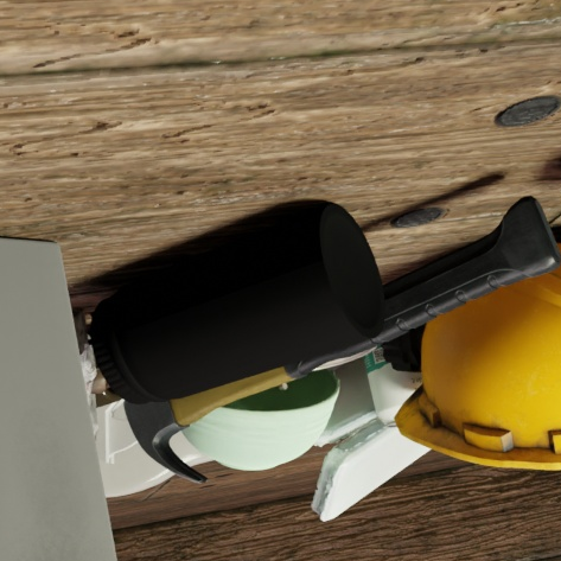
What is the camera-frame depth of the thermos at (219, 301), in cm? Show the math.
Edges: (99, 365), (374, 257)
True size parallel to the image plane ≈ 19.4 cm
Size in the image = √((374 − 99)² + (365 − 257)²) = 295 px
Focal length ≈ 1090 px
Depth = focal length × true size ÷ size in the image = 1090 × 19.4 ÷ 295 = 71.7 cm
